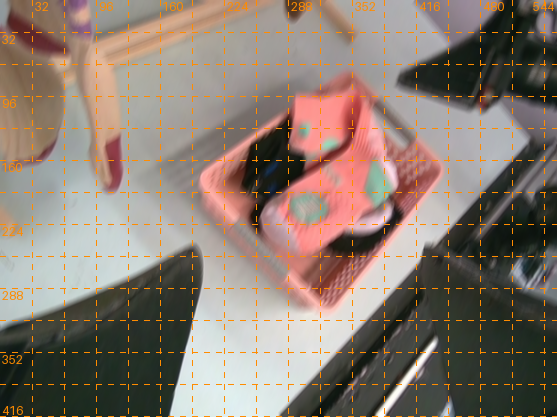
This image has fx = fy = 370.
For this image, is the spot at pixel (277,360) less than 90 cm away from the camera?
Yes
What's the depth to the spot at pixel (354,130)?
49.1 cm
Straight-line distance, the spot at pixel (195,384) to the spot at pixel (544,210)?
54.0 cm
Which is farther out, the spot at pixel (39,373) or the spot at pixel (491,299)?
The spot at pixel (491,299)
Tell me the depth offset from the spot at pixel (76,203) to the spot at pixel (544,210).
8.1 cm
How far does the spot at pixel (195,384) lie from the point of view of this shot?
41.5 cm
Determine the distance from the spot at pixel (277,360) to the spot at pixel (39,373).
41.5 cm
